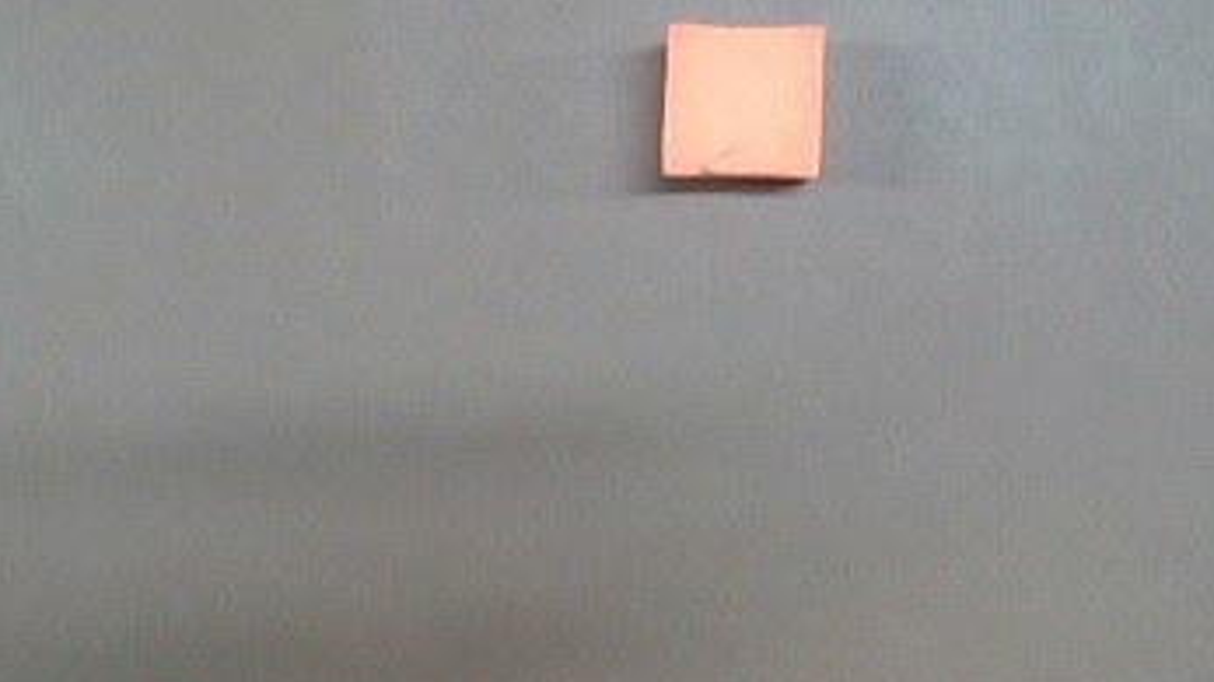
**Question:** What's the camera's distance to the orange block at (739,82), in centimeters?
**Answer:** 57cm.

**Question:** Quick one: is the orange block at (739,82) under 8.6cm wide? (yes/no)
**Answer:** Yes.

